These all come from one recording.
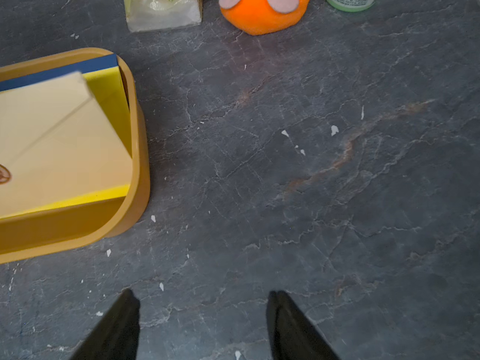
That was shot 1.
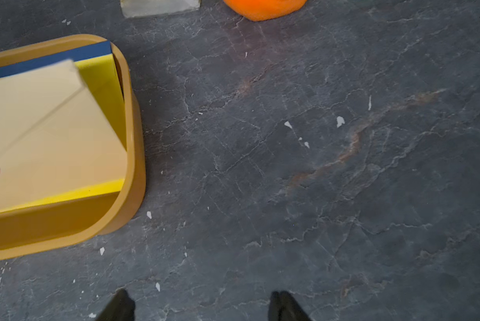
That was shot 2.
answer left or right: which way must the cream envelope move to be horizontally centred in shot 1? right
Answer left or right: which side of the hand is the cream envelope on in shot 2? left
